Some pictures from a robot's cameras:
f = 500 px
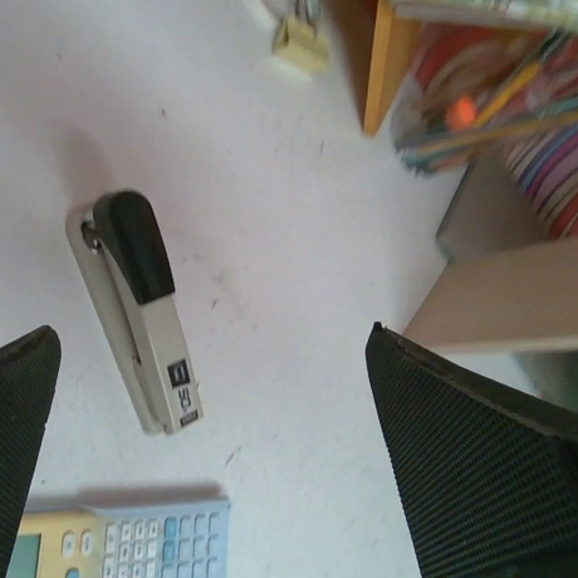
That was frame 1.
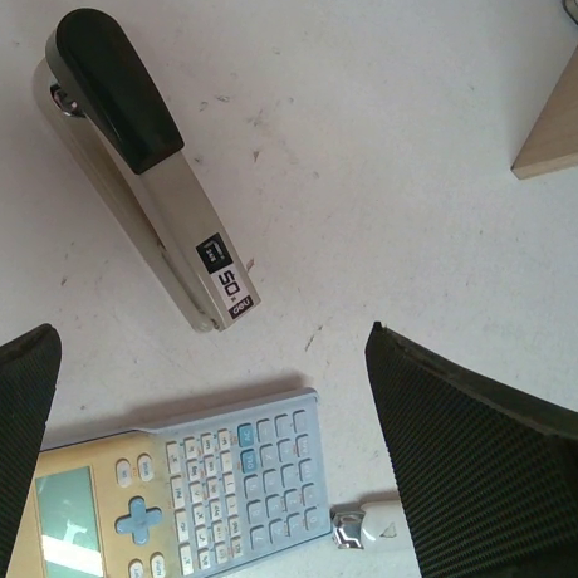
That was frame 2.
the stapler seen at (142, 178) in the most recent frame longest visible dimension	14.0 centimetres.
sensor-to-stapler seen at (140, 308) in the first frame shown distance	27.5 centimetres.
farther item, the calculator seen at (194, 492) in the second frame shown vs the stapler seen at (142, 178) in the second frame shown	The calculator.
